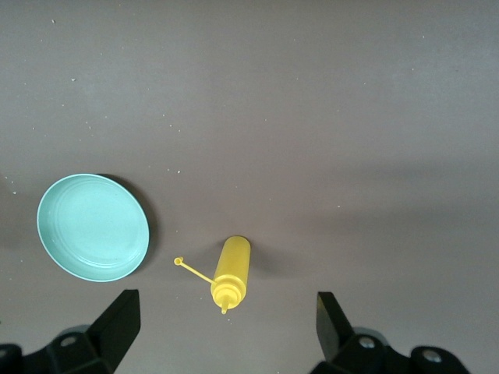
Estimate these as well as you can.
**Question:** Horizontal direction for moving the yellow squeeze bottle at x=229, y=282 to the mint-green plate at x=90, y=221? (left/right)
**Answer:** Left

**Question:** quick one: in the image, would the mint-green plate at x=90, y=221 go down or up to get to the yellow squeeze bottle at x=229, y=282?
**Answer:** Down

**Question:** Quick check: is the mint-green plate at x=90, y=221 more than 0.11m wide? (yes/no)
**Answer:** Yes

